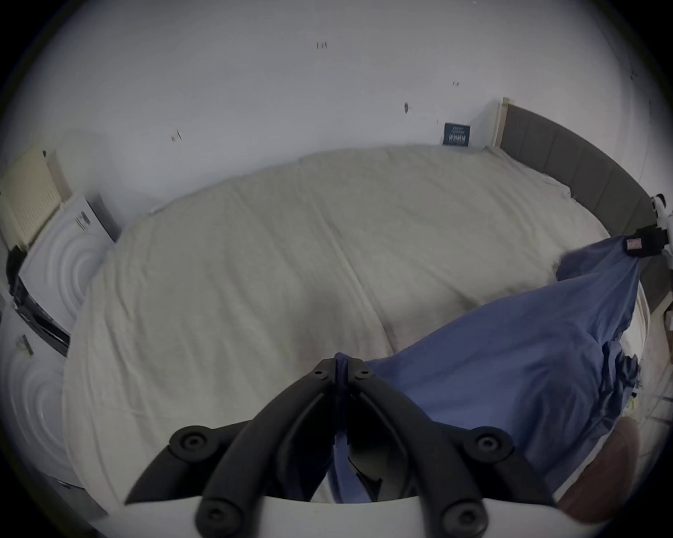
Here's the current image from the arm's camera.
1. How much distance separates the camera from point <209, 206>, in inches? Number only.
21.2
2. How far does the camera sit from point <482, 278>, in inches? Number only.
11.2
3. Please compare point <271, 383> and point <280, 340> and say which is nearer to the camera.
point <271, 383>
